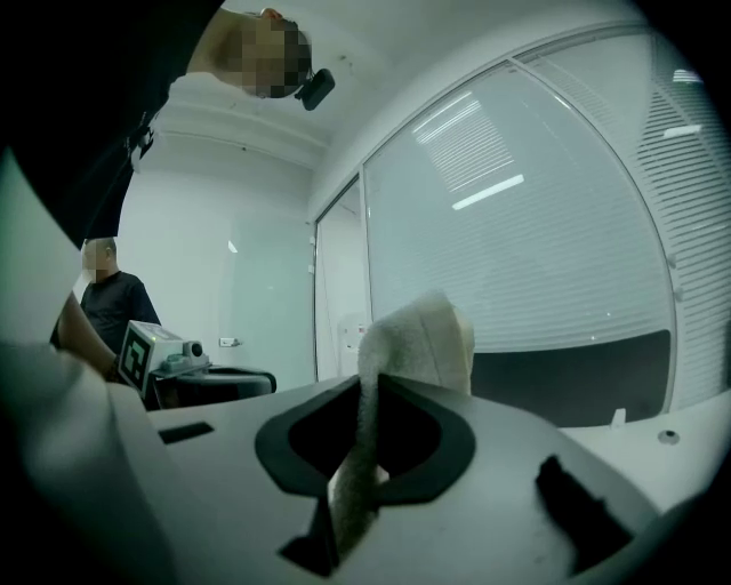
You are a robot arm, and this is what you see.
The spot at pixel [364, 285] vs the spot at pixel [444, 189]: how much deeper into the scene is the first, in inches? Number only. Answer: 13.4
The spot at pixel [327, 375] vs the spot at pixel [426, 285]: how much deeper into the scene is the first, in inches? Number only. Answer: 30.2
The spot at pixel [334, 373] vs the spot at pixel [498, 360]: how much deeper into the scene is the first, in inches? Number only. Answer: 41.8
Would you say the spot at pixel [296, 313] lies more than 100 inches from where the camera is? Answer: nope
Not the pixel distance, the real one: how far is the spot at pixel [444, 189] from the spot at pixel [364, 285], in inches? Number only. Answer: 25.4
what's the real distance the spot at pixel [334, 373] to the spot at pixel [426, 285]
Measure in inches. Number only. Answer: 48.9
